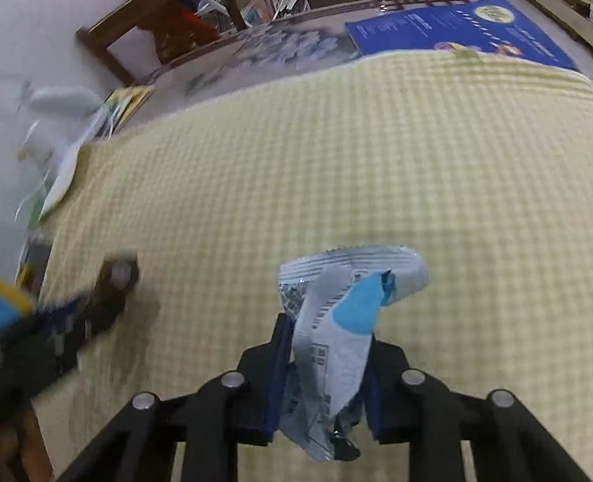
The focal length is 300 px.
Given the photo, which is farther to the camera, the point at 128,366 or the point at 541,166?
the point at 128,366

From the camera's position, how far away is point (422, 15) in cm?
28.7

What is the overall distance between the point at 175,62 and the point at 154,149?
320 mm

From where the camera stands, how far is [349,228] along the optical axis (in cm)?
19.3

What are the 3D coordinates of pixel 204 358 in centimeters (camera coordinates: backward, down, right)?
(-18.7, 7.9, -6.3)

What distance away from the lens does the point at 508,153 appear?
17.3 cm

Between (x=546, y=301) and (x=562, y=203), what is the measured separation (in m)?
0.073

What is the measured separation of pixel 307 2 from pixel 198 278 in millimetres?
1829

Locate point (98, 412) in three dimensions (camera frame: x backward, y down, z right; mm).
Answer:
(-197, 153, -187)

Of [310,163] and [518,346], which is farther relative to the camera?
[310,163]

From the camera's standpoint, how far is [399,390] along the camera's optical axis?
0.234 feet

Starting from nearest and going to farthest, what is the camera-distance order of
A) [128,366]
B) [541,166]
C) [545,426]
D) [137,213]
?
[545,426] < [541,166] < [128,366] < [137,213]

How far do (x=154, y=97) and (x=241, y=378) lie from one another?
51.3 cm

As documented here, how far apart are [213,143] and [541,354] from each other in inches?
12.75

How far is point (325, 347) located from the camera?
0.294ft

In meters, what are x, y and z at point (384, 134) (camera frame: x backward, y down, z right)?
(-0.218, -0.084, 0.068)

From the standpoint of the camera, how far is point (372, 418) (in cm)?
6.9

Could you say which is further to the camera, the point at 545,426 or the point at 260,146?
the point at 260,146

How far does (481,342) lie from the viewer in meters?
0.133

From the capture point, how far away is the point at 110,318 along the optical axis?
0.578 feet

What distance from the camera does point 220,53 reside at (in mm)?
428

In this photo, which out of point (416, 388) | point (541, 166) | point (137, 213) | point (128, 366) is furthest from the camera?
point (137, 213)

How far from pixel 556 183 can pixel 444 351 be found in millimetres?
146
